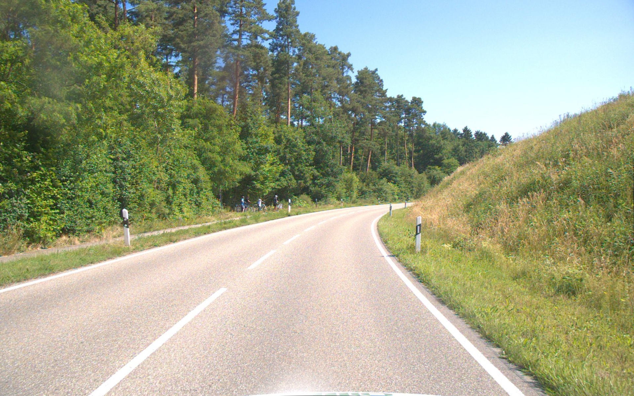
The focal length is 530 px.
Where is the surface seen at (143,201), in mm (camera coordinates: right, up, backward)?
(-8419, -292, -25116)

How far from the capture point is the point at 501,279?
9.30 m

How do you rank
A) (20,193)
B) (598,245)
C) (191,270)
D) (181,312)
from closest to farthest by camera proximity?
(181,312) < (598,245) < (191,270) < (20,193)

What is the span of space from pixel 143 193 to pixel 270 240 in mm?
10012

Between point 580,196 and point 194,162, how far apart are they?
1025 inches

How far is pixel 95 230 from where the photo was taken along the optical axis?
20.3 metres

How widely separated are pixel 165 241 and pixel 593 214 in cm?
1146

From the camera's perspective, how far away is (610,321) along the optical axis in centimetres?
617

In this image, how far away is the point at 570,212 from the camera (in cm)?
1171

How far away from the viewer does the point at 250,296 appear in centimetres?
802

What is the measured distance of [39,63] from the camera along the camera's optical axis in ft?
49.3

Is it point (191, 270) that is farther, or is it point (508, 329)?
point (191, 270)

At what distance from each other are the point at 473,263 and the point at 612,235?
9.62 ft

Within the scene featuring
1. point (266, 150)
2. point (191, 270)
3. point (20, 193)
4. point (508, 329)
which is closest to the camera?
point (508, 329)

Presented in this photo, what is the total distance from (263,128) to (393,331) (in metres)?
55.2

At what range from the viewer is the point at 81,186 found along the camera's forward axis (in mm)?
18746

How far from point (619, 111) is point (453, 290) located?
12170 mm

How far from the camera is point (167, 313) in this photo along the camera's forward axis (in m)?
6.76

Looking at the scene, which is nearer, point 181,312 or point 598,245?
point 181,312

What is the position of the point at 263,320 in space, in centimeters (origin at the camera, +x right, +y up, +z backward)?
(-71, -146, -647)

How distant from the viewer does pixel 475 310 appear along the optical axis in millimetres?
6878

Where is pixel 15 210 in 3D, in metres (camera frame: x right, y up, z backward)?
(-8.82, -0.44, -15.32)

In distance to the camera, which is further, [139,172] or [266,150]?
[266,150]
